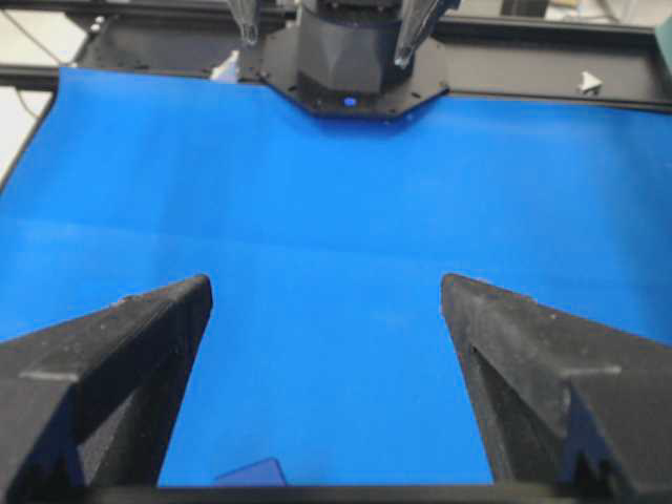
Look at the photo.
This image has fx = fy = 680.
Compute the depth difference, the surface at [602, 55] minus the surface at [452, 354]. ~10.8 in
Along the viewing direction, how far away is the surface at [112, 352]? ~4.1 in
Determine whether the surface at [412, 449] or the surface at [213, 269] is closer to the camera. the surface at [412, 449]
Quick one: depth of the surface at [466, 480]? ~17.5 in
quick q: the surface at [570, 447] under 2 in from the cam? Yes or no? no
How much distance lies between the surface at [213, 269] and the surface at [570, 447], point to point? ~18.6 in
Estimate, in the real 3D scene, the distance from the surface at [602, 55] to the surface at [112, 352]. ~31.6 in
